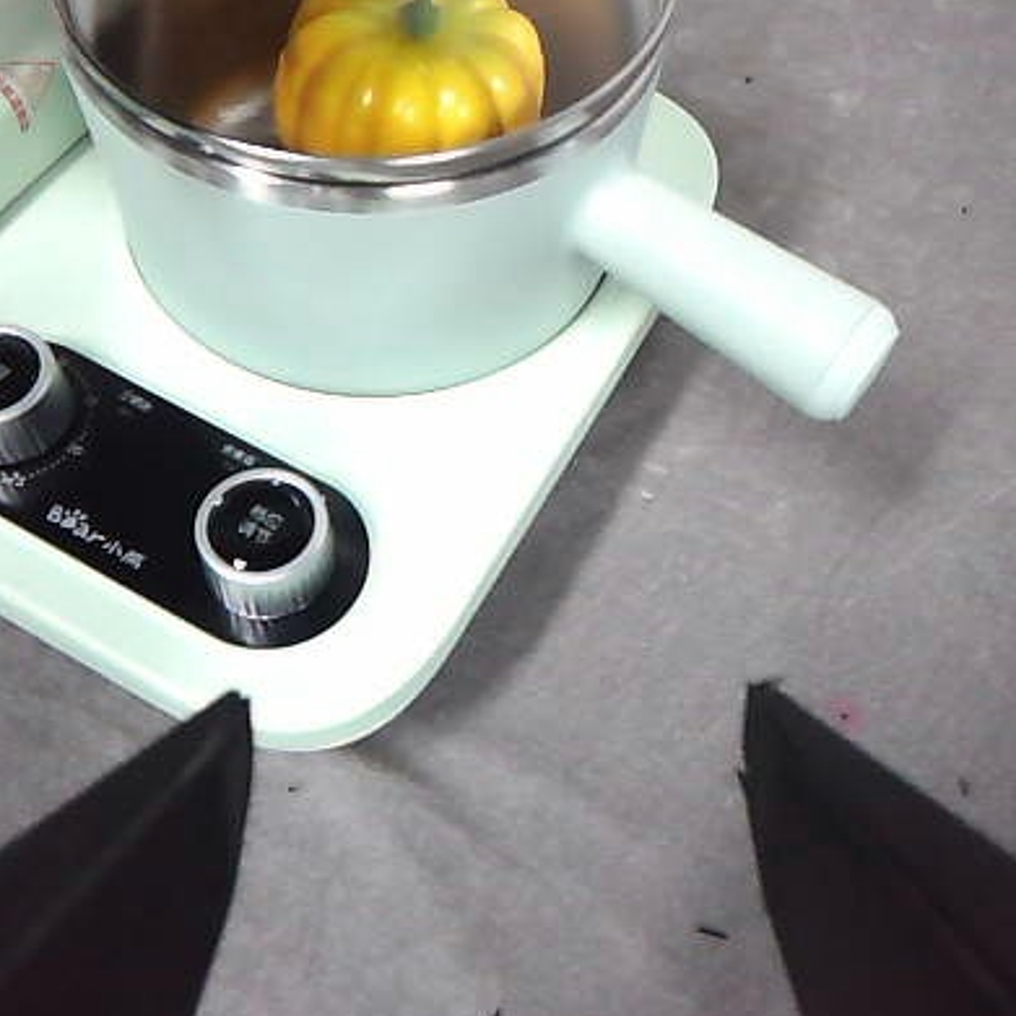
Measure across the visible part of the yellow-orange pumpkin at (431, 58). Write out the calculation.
Real span ≈ 7.8 cm
Endpoints: (277, 65), (544, 54)
Span in pixels = √((544 - 277)² + (65 - 54)²) = 267 px
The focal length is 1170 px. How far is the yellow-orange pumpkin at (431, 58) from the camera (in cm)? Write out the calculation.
Distance = focal length · real span / span in pixels = 1170 · 7.8 / 267 = 34.2 cm
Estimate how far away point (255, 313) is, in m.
0.309
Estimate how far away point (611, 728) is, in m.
0.344
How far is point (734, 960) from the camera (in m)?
0.313
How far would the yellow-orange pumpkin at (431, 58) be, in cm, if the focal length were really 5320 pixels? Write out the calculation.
Distance = focal length · real span / span in pixels = 5320 · 7.8 / 267 = 155.4 cm
